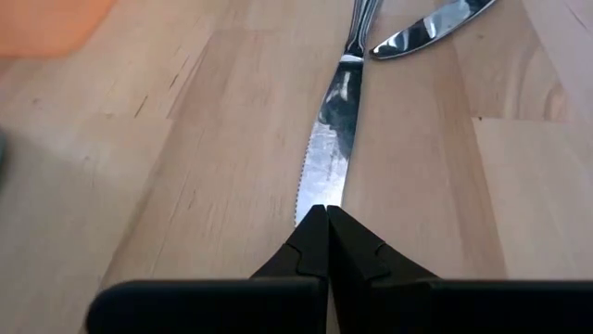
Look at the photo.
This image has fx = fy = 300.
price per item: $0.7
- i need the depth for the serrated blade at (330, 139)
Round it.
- About 15 cm
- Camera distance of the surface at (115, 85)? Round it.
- About 18 cm
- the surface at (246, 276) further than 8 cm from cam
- Yep
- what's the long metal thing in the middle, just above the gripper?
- it's a silver table knife.
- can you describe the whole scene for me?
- a black gripper reaches in from the bottom over a light wooden surface. two shiny metal knives lie near the top, one of them pointing down toward the gripper. there's also part of something orange in the top left corner.
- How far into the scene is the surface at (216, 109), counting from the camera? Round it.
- About 16 cm
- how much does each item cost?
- each item costs $0.7.
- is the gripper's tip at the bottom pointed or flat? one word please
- pointed
